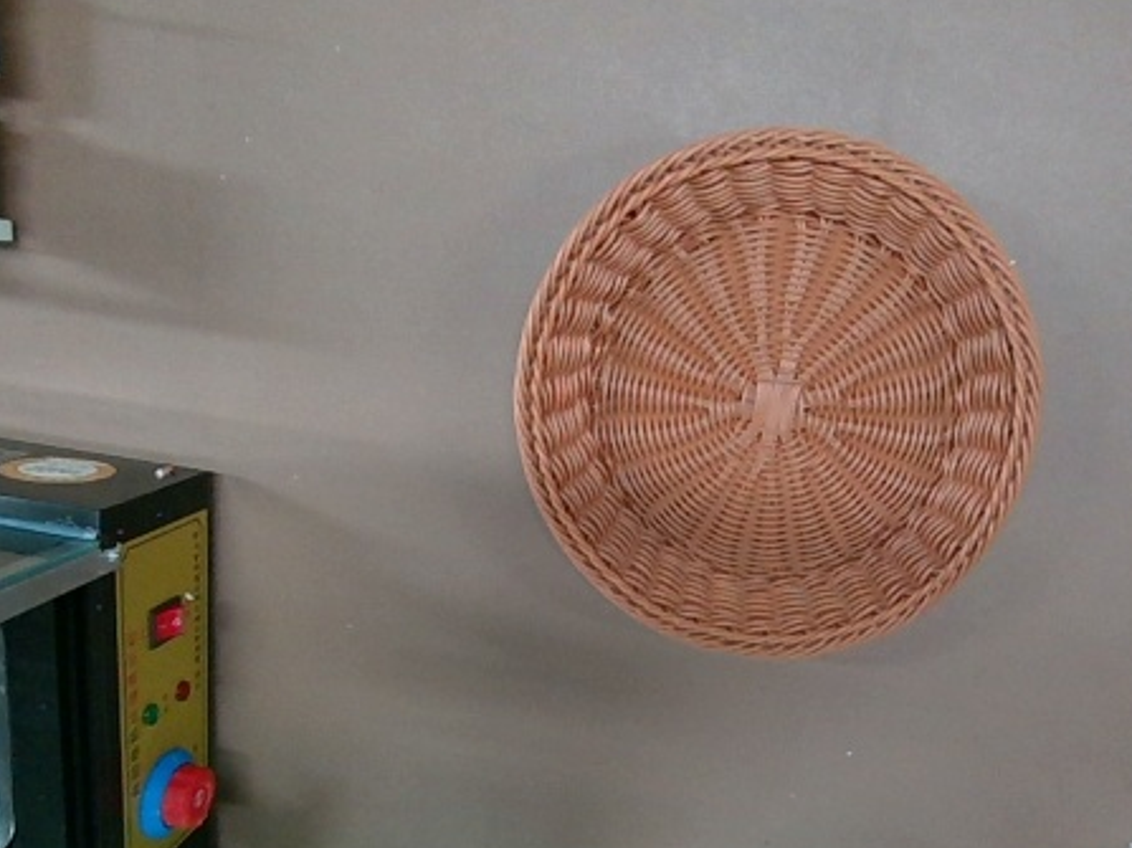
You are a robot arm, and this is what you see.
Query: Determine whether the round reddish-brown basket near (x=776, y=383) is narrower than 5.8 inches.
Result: No.
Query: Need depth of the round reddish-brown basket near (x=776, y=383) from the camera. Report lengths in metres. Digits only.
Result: 0.586
